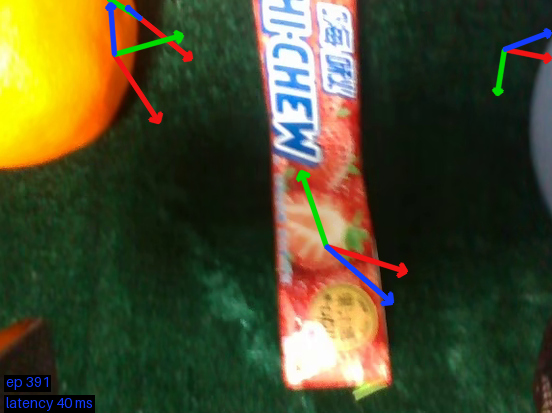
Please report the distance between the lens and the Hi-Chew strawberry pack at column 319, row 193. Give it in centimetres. Close to 16.2 cm.
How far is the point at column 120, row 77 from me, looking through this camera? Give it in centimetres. It's 16.1 cm away.
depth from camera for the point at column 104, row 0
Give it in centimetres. Estimated at 14.8 cm.
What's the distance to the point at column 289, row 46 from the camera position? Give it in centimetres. Looks like 16.5 cm.
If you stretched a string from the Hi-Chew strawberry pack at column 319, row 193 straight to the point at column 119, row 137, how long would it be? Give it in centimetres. The distance is about 7.0 cm.
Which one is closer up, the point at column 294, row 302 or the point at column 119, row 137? Should be the point at column 294, row 302.
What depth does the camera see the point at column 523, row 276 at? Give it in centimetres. That's 17.9 cm.
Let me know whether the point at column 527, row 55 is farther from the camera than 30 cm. no
